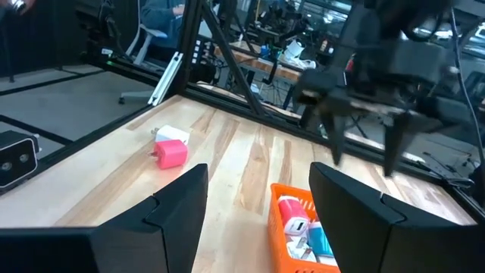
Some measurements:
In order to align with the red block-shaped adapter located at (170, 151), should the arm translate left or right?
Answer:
Left.
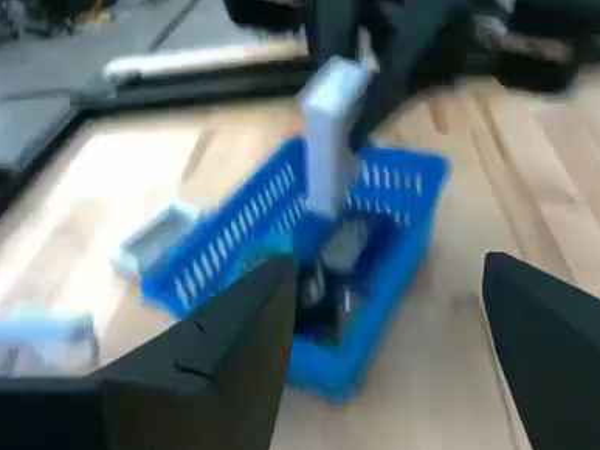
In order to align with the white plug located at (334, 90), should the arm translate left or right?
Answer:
Left.
